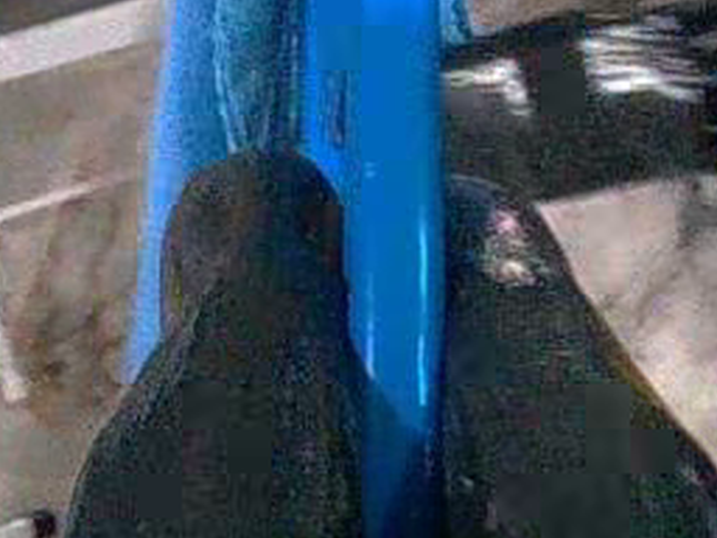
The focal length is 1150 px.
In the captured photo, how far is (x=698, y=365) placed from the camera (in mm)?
1216

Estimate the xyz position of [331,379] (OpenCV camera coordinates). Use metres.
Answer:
(-0.002, 0.006, 0.066)

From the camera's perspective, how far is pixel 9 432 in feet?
3.730

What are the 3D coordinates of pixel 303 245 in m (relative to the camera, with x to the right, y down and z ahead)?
(-0.004, -0.002, 0.076)

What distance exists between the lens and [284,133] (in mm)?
125

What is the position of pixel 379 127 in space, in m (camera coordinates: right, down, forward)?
(0.001, -0.009, 0.072)

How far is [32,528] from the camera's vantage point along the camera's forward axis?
1.020m

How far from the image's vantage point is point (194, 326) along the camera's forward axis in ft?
0.227

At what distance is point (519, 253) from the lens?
0.258ft

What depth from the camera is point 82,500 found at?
64 mm

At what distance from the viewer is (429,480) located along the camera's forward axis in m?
0.068

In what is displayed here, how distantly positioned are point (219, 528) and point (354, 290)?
0.019 metres

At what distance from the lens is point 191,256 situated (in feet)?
0.259
